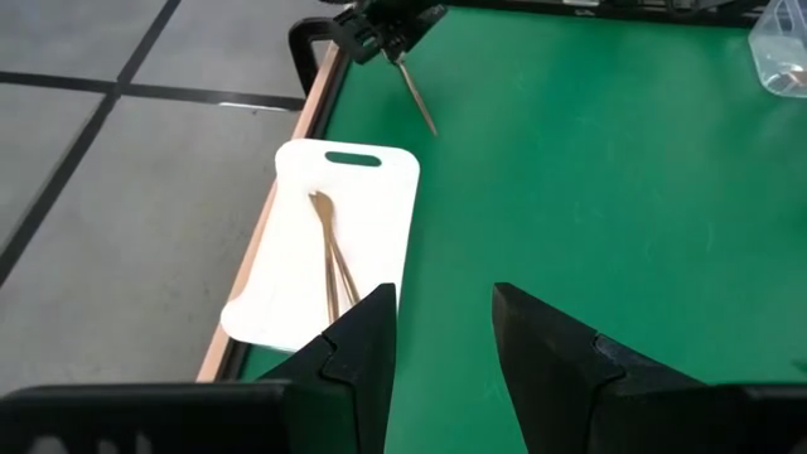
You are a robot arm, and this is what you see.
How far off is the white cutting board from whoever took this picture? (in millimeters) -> 386
